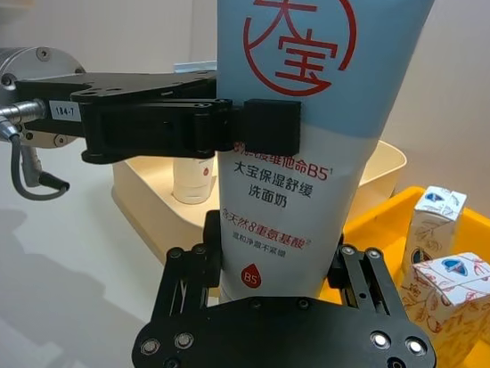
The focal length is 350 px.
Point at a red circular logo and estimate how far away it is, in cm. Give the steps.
Location: (311, 53)
Edge pixels: (243, 35), (356, 35)
Span in pixels = 356 − 243 = 113 px
True span ≈ 3.7 cm
Depth = focal length × true span ÷ span in pixels = 350 × 3.7 ÷ 113 = 11.5 cm
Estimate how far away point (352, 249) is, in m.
0.151
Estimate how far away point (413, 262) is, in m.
0.322
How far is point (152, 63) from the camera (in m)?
0.789
